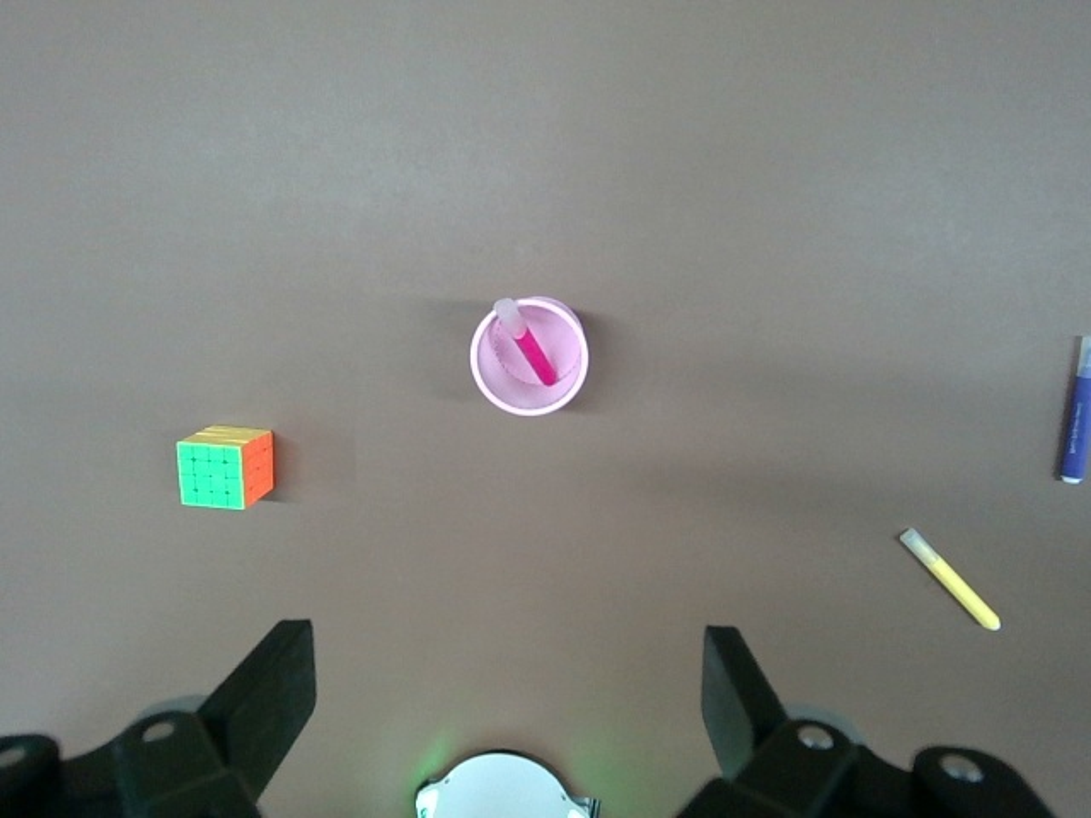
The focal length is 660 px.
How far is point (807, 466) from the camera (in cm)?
61.0
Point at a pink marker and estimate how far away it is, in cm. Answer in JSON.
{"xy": [513, 322], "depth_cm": 49.6}
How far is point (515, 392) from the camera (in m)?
0.56
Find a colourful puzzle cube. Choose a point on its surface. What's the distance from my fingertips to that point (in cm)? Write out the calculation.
Where the fingertips would meet: pixel (508, 666), depth ≈ 16.4 cm
Colourful puzzle cube: pixel (225, 460), depth ≈ 58.5 cm
Ahead = object depth - fingertip depth = 58.5 - 16.4 = 42.1 cm
Right of the fingertips ≈ -27.8 cm
Down from the fingertips ≈ -2.3 cm
Distance = √(ahead² + right² + down²) = √(42.1² + (-27.8)² + (-2.3)²) = 50.5 cm
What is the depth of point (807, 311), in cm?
57.7
